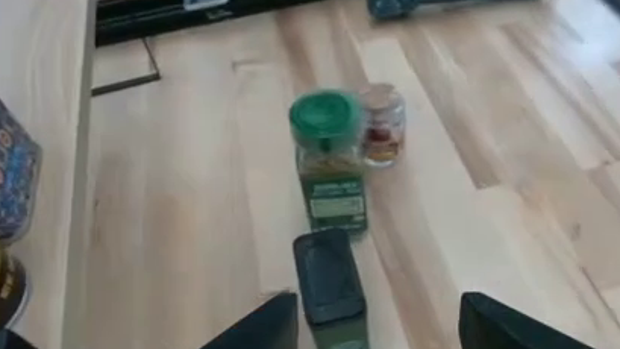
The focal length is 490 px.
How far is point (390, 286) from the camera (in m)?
0.35
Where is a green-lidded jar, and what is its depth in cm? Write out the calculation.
Position in the image: (326, 110)
Endpoints: (296, 162), (361, 160)
Span in the image = √((361 − 296)² + (162 − 160)²) = 65 px
Real span ≈ 4.1 cm
Depth = focal length × real span ÷ span in the image = 490 × 4.1 ÷ 65 = 30.9 cm
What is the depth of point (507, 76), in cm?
47.2
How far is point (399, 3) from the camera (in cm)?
53.8
